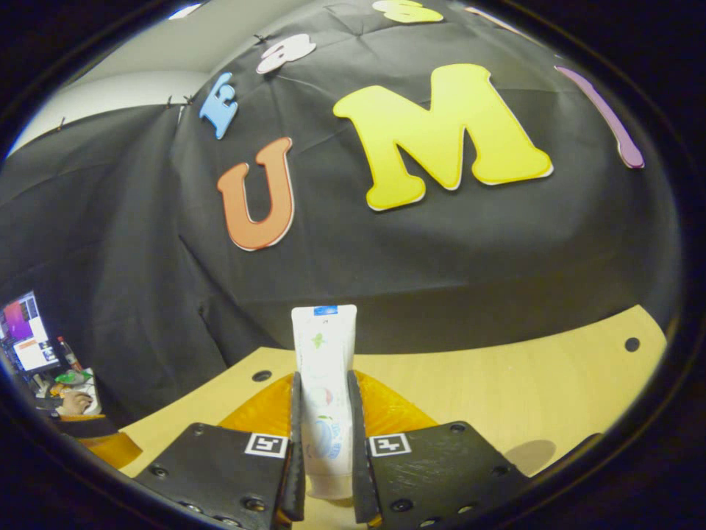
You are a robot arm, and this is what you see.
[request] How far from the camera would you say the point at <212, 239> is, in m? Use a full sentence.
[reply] The depth of the point at <212, 239> is 0.689 metres.
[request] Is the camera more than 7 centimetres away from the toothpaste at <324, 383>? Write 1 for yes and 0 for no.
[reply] 1
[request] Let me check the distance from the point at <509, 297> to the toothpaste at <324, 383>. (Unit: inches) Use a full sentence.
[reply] As the crow flies, the point at <509, 297> to the toothpaste at <324, 383> is 14.3 inches.
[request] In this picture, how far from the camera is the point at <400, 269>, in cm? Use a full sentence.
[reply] The depth of the point at <400, 269> is 42.5 centimetres.
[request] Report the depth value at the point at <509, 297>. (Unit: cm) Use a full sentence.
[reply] The point at <509, 297> sits 34.3 centimetres from the camera.
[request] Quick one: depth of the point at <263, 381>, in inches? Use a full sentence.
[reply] The range from the camera to the point at <263, 381> is 17.3 inches.
